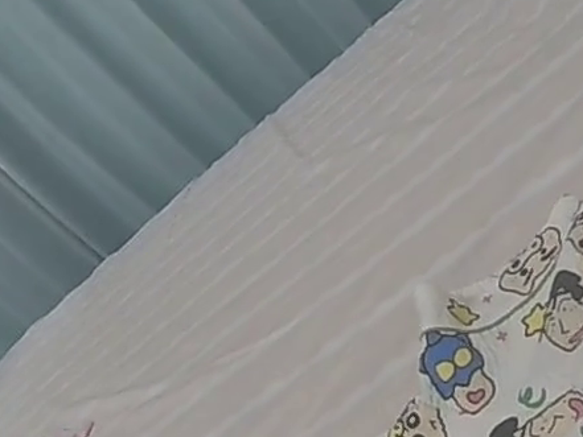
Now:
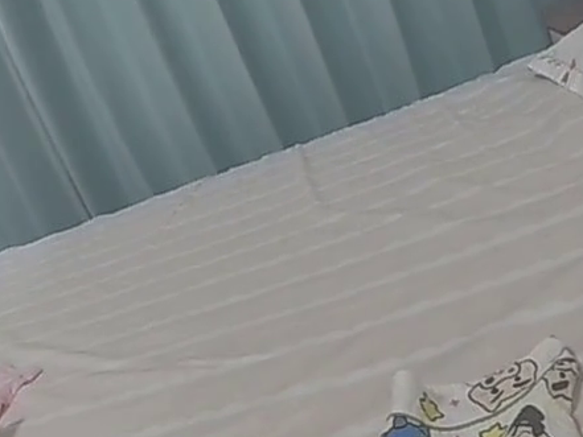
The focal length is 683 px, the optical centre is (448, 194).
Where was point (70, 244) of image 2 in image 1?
[89, 295]
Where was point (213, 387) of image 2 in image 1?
[251, 374]
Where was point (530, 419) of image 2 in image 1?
[567, 285]
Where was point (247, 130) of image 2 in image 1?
[220, 120]
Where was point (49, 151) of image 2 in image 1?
[41, 215]
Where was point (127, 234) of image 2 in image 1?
[137, 263]
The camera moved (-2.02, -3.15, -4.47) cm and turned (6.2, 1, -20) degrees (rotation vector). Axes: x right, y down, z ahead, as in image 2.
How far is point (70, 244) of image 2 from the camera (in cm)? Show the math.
In image 1: (89, 295)
Lens distortion: too large to triangulate
Estimated depth ≈ 132.2 cm
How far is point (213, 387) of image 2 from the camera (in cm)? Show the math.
In image 1: (251, 374)
Lens distortion: too large to triangulate
Estimated depth ≈ 61.6 cm
